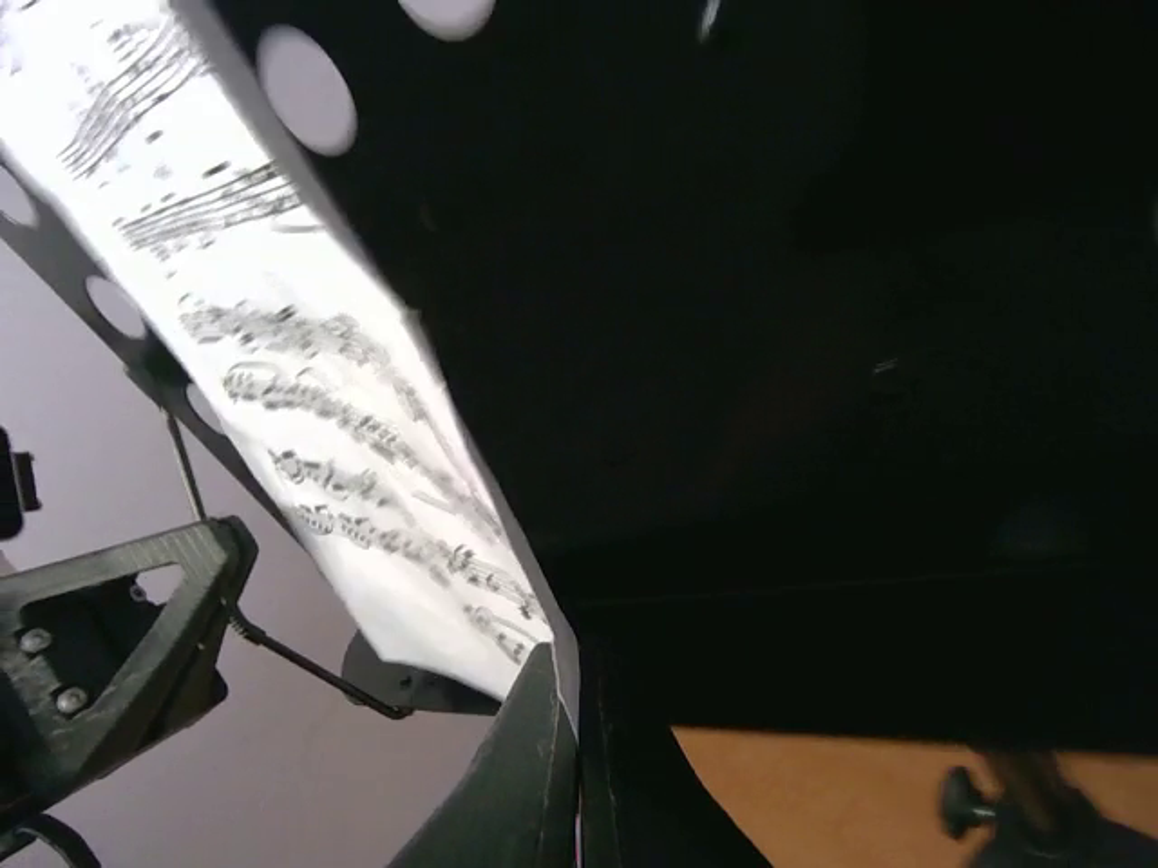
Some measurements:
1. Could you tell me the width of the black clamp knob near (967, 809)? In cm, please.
1.9
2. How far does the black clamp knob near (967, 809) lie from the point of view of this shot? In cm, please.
28.5
